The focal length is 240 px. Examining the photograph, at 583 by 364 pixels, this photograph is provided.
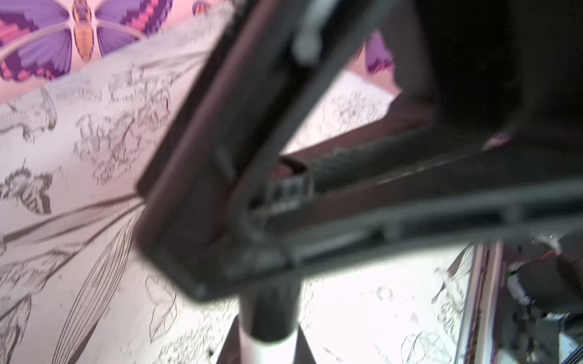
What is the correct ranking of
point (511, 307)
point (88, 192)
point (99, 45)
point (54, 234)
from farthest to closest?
point (99, 45)
point (511, 307)
point (88, 192)
point (54, 234)

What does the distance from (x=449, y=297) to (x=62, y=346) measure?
46.2 centimetres

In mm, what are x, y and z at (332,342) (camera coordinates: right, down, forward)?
(45, 174, 286)

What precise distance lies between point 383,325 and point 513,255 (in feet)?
0.811

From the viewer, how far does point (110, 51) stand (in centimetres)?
45.0

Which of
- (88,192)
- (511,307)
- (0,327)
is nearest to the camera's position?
(0,327)

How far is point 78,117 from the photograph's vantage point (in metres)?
0.353

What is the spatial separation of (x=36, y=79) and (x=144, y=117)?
19.2 cm

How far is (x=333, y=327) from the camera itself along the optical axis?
29.5 centimetres

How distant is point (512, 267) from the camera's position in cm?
38.9

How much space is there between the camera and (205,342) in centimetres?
25.1

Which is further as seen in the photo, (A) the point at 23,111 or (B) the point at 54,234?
(A) the point at 23,111

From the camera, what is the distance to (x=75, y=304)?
23.6 centimetres

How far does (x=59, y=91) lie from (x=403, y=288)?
23.73 inches

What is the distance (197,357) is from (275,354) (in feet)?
0.807

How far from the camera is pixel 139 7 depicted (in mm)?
462

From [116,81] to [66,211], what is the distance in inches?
9.63

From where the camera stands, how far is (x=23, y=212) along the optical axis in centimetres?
26.6

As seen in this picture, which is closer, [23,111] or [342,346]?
[342,346]

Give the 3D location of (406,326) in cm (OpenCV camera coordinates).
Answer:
(14.1, 16.9, 31.8)

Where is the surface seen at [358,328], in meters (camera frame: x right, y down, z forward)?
(0.079, 0.165, 0.302)

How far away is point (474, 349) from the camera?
0.327 metres

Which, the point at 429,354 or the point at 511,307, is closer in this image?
the point at 429,354
